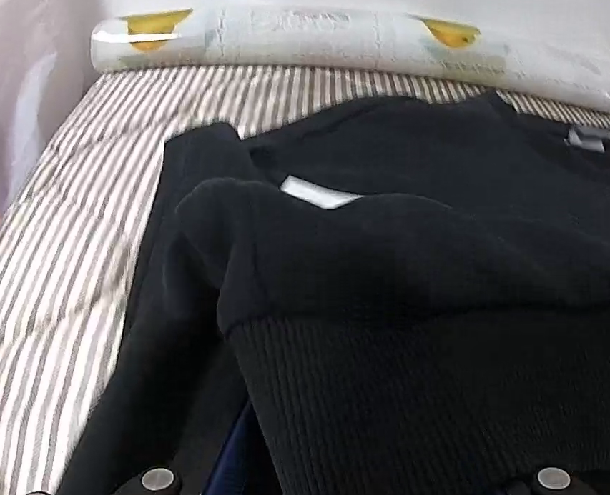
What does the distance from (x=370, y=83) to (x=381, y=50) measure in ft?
0.094

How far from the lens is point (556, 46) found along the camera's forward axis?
1.086 feet

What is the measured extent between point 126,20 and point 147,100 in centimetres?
8.8

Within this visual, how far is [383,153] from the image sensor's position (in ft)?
0.786

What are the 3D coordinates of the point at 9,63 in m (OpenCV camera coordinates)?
(-0.247, -0.154, 0.278)

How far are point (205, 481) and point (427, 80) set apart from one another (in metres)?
0.330

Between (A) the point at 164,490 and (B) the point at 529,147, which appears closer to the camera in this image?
(A) the point at 164,490

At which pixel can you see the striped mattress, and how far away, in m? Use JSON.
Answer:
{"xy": [26, 322], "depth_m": 0.172}

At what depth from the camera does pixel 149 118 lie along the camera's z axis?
0.921 ft

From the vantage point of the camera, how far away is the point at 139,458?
11.9 cm

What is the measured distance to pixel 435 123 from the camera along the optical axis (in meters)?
0.252

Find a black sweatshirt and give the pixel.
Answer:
[469,243]

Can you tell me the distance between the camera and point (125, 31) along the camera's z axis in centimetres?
30.2

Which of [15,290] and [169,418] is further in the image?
[15,290]

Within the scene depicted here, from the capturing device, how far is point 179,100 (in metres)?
0.295

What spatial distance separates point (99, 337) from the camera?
0.170 meters

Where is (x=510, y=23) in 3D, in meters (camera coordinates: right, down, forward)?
(0.184, -0.214, 0.337)

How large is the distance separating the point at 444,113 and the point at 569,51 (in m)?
0.210

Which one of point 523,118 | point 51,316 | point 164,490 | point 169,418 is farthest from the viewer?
point 523,118
